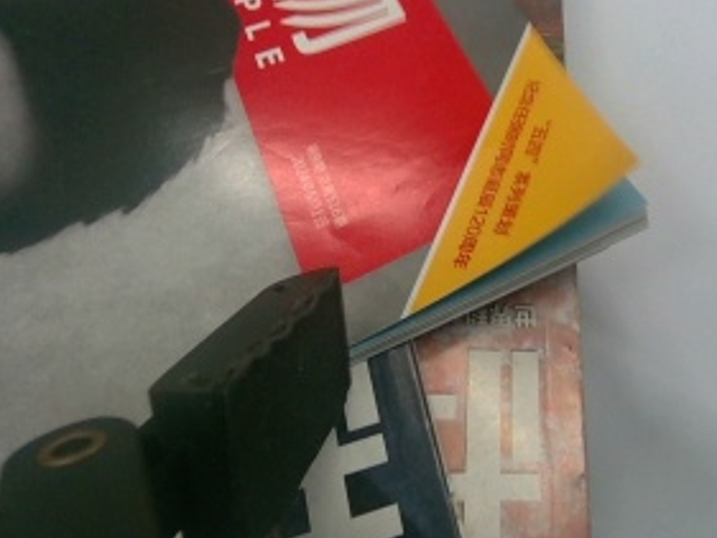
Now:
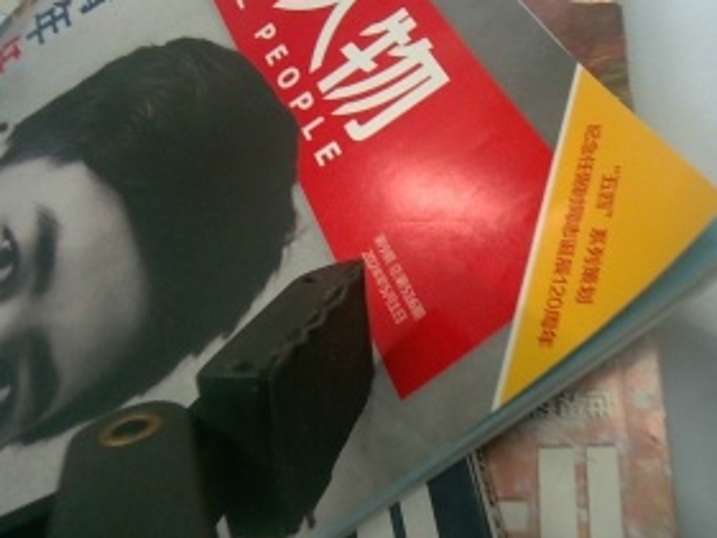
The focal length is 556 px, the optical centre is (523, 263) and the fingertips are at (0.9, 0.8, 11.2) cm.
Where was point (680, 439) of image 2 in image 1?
[590, 348]
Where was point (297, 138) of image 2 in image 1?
[238, 36]
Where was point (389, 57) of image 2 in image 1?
out of view
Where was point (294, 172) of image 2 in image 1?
[230, 67]
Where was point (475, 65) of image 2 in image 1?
[432, 9]
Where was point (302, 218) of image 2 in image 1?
[232, 113]
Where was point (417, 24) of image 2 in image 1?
out of view
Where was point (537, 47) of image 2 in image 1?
[493, 4]
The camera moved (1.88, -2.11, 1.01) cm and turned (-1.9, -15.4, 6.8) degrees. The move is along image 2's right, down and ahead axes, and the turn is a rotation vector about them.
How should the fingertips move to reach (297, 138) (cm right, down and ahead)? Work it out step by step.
Same point in image 1: (238, 36)
Lens distortion: small
Corrected for the turn = (238, 36) rotated by (1.9, 15.4, -6.8) degrees = (382, 62)
Disparity in x = 382 - 297 = 85 px
Pixels from centre = 382 - 523 = -141 px
Depth = (focal length · move right - pixels from centre · move ahead) / disparity = (556 · 1.88 - (-141) · 1.01) / 85 = (1045.28 - (-142.41)) / 85 = 1187.69 / 85 = 14.0 cm
Right of the camera = (x - centre x) · depth / focal length = (297 - 523) · 14.0 / 556 = -5.7 cm
Down from the camera = (y - centre y) · depth / focal length = (138 - 263) · 14.0 / 556 = -3.1 cm
Offset = (right, down, depth) - fingertips = (-5.7, -3.1, 14.0) - (0.9, 0.8, 11.2) = (-6.6, -3.9, 2.8) cm
Between the fingers? no
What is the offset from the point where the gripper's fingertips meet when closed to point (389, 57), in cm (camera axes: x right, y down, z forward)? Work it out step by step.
Same point in image 1: out of view, so can't triangulate
Depth ≈ 13.5 cm
Right of the camera = (x - centre x) · depth / focal length = (389 - 523) · 13.5 / 556 = -3.3 cm
Down from the camera = (y - centre y) · depth / focal length = (57 - 263) · 13.5 / 556 = -5.0 cm
Offset = (right, down, depth) - fingertips = (-3.3, -5.0, 13.5) - (0.9, 0.8, 11.2) = (-4.2, -5.8, 2.3) cm
Between the fingers? no
